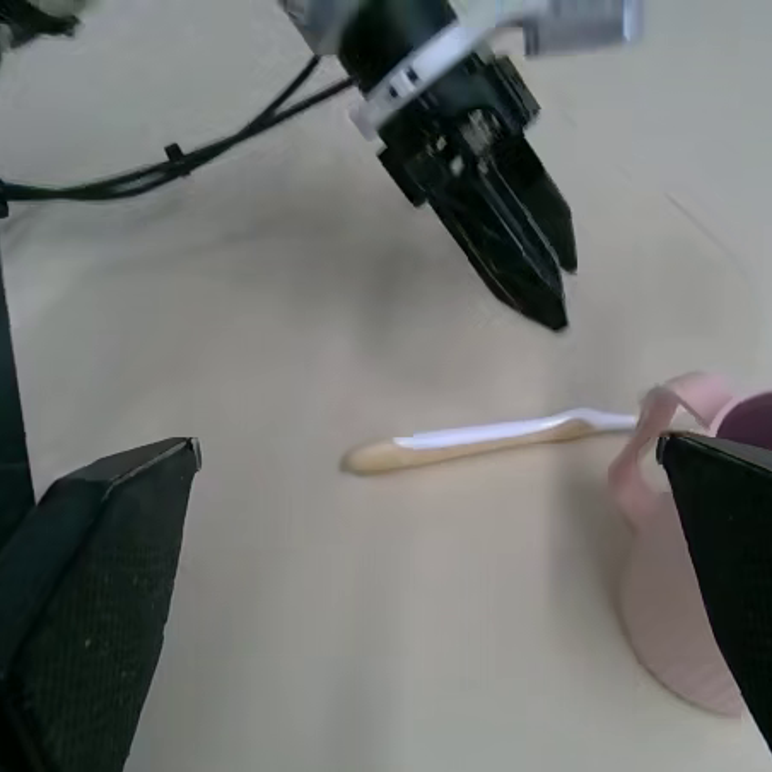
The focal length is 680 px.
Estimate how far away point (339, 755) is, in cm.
22.4
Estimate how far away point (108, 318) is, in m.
0.34
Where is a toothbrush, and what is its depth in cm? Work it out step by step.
Pixel: (441, 444)
Edge pixels: (343, 462), (626, 415)
Size in pixels = √((626 - 343)² + (462 - 415)²) = 287 px
Physical size ≈ 13.0 cm
Distance = focal length · physical size / size in pixels = 680 · 13.0 / 287 = 30.8 cm
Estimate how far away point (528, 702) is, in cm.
23.7
